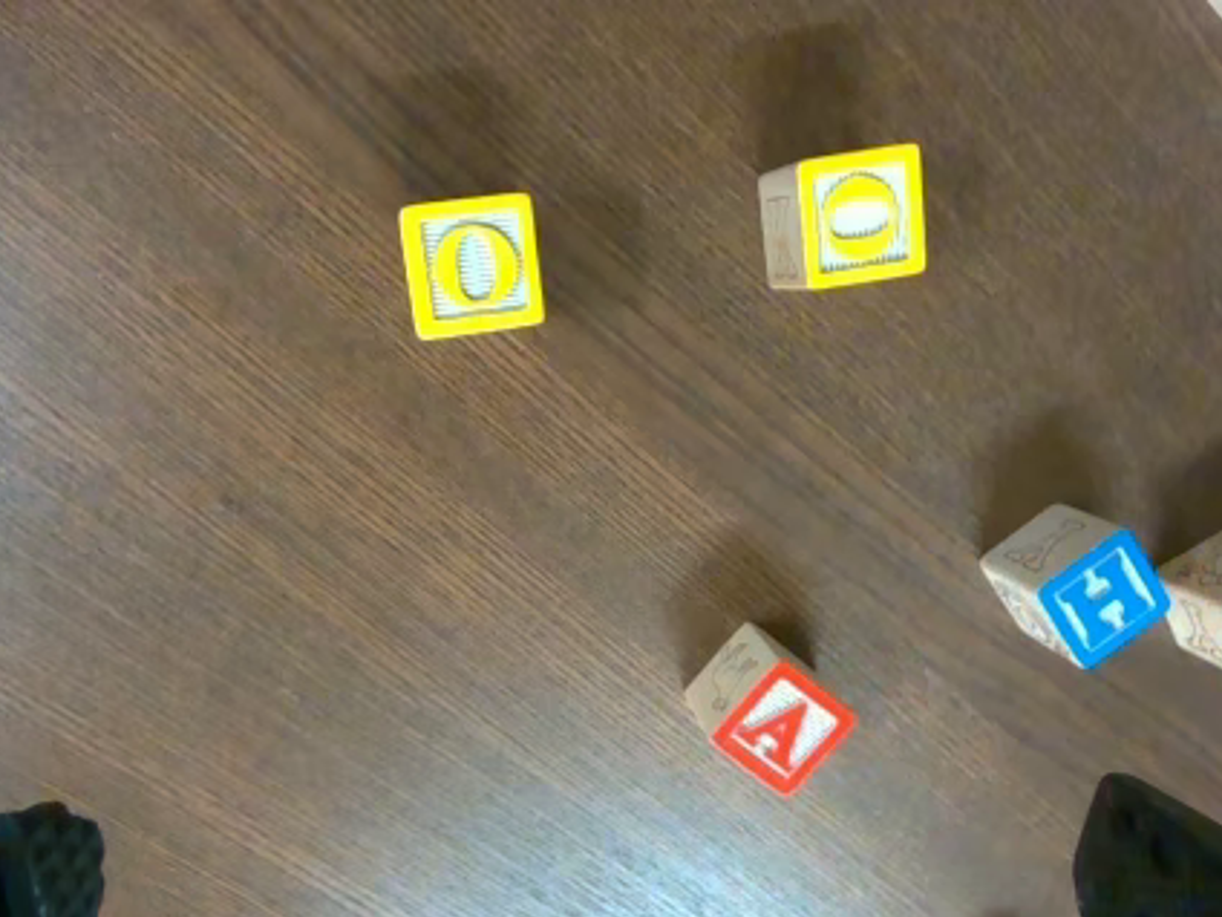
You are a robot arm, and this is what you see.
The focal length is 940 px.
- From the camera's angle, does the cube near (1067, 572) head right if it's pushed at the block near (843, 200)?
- no
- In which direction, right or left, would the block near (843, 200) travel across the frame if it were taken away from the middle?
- right
